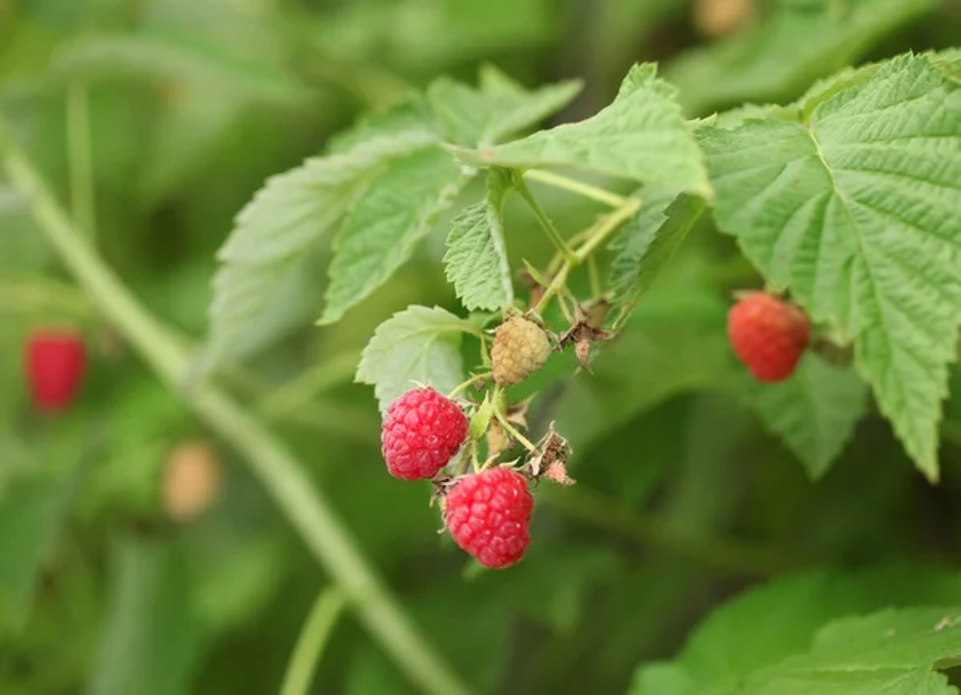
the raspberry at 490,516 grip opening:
18 millimetres
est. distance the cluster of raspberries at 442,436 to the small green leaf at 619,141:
72 millimetres
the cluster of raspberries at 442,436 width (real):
30 millimetres
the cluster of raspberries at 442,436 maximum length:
49 millimetres
